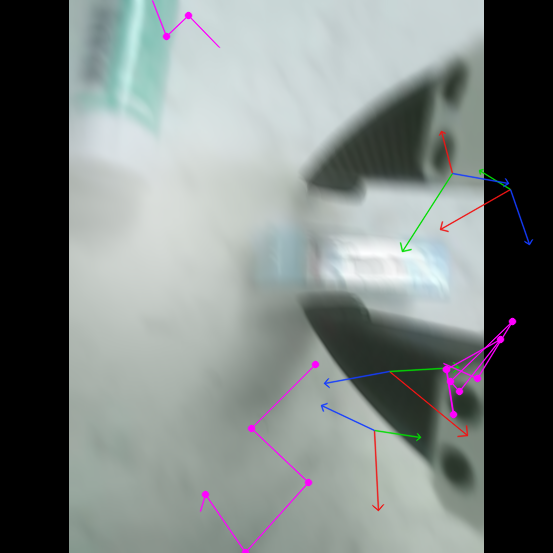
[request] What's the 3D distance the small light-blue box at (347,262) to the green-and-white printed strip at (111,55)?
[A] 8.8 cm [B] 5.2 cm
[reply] [A]
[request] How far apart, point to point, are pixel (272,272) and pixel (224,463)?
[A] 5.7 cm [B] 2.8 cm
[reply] [A]
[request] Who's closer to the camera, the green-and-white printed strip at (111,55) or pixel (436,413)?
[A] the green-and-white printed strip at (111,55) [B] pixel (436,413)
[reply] [B]
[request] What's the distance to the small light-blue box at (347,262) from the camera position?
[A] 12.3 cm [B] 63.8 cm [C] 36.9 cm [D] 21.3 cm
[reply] [A]
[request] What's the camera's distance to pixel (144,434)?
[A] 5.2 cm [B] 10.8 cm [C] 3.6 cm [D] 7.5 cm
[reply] [B]
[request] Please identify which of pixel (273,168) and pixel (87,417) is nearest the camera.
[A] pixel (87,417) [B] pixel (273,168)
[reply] [A]
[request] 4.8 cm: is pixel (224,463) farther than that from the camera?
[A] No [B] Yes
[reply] [B]
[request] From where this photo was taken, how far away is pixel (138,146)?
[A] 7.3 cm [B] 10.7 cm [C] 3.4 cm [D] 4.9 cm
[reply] [B]
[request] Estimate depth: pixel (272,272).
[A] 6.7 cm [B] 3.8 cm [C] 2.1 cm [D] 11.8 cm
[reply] [D]
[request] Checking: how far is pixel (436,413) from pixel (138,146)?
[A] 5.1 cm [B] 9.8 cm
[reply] [B]
